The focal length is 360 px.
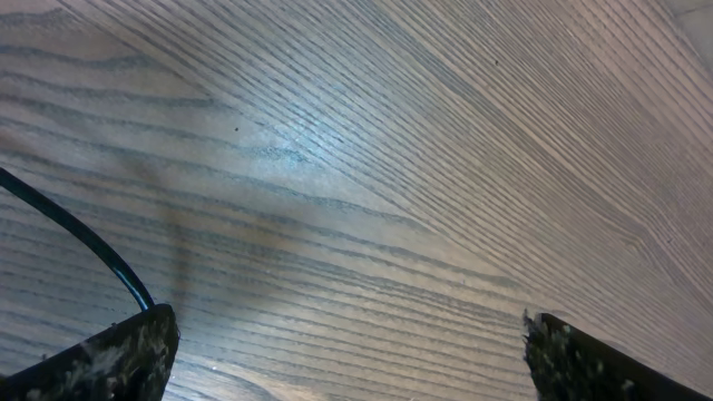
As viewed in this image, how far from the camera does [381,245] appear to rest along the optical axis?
0.22 meters

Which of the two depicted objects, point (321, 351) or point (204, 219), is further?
point (321, 351)

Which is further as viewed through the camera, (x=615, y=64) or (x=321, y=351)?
(x=615, y=64)

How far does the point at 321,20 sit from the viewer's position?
18.8cm

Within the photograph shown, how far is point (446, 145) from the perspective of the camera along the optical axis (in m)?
0.23

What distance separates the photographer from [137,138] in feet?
0.54

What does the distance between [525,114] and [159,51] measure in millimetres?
223

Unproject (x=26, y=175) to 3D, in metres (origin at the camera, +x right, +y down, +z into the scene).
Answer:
(-0.140, -0.011, 0.151)

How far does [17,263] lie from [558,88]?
0.33 m

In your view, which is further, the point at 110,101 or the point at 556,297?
the point at 556,297

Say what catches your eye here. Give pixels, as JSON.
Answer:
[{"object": "black cable", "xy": [84, 236]}]

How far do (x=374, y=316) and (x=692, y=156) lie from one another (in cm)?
33.6

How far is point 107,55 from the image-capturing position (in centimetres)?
15.6

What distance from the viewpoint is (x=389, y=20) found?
0.20 metres

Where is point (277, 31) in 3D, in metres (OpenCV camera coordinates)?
(-0.040, -0.085, 0.181)

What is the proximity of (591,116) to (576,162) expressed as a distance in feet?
0.12

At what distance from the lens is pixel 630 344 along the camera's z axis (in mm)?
338

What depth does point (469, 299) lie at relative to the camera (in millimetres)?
254
